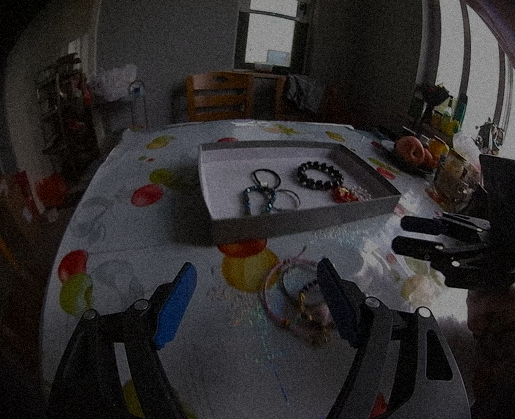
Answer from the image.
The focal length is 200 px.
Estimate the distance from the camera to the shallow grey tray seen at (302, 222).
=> 21.4 centimeters
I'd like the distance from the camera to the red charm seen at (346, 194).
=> 27.1 centimeters
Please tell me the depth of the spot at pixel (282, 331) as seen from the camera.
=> 14.0 centimeters
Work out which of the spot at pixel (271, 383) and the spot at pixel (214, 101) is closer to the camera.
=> the spot at pixel (271, 383)
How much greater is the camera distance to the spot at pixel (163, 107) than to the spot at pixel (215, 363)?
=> 89.5 centimeters
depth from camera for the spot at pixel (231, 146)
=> 32.7 centimeters
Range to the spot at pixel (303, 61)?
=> 111.2 centimeters
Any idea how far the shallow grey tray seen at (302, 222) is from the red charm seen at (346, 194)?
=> 10.6 centimeters
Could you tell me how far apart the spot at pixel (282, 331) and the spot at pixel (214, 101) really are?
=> 119.8 centimeters
